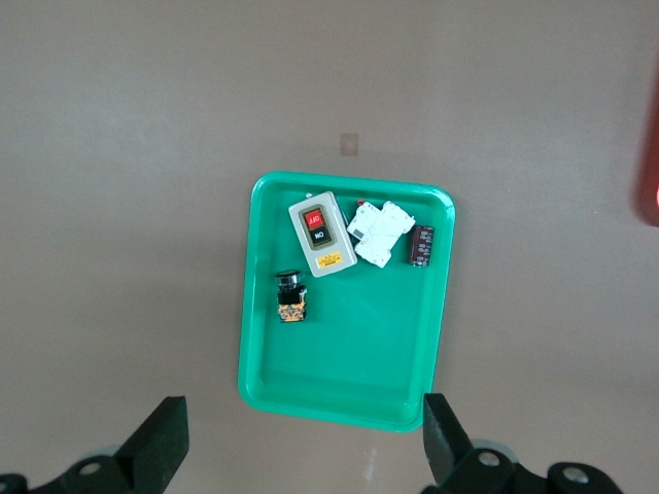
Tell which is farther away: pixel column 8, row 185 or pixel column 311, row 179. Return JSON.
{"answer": "pixel column 8, row 185"}
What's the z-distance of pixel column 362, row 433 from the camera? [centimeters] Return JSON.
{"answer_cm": 57.2}
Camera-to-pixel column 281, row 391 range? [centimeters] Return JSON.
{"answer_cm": 57.3}
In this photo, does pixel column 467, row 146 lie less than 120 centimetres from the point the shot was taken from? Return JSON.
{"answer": true}
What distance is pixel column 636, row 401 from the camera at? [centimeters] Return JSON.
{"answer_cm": 51.8}
